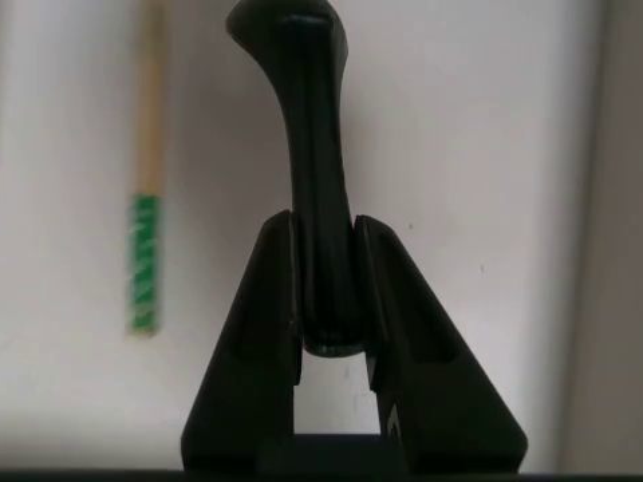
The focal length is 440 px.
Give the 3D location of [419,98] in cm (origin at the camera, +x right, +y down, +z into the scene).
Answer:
(5.2, -7.7, 23.8)

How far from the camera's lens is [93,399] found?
241 millimetres

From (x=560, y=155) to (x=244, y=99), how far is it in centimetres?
17.5

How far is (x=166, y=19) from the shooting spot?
8.83 inches

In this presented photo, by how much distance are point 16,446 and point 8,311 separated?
0.255 feet

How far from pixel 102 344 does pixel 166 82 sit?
15.0cm

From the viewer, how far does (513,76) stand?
0.241 m

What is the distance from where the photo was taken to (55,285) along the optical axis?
231mm

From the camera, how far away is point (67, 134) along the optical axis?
0.741 feet

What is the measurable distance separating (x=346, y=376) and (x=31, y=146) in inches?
8.46

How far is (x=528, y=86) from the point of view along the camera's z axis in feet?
0.794

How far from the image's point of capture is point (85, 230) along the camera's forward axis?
0.760 feet

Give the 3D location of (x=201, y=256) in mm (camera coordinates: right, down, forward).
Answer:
(-66, 8, 239)

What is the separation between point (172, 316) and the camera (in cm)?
24.0

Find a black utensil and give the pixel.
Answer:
(311, 134)
